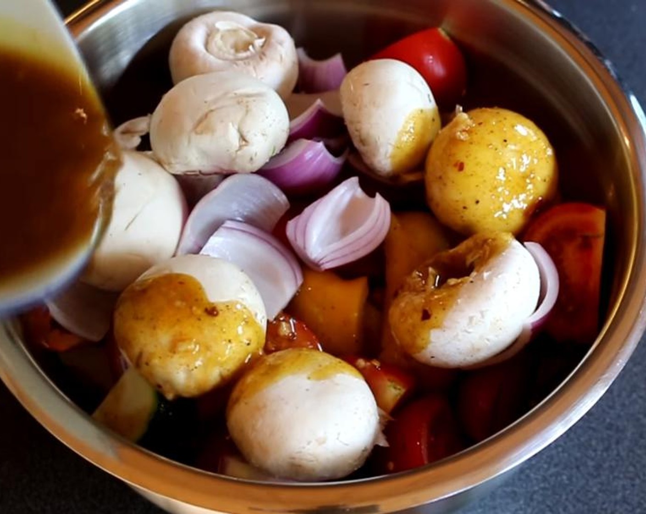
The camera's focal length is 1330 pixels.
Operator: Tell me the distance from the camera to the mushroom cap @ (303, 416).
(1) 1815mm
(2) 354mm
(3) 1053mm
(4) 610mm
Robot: 2
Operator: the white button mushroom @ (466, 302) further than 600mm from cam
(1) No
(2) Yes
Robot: 1
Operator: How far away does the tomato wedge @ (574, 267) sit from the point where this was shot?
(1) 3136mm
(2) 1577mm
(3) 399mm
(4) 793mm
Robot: 3
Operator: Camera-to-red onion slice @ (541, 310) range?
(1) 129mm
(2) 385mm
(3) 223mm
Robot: 2
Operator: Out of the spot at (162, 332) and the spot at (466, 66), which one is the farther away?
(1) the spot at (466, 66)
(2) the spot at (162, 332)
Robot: 1
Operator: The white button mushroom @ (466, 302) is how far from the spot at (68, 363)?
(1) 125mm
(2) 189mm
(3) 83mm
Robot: 1
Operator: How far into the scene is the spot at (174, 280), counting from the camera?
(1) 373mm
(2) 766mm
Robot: 1
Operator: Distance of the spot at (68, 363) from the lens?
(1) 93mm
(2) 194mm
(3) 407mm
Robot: 3
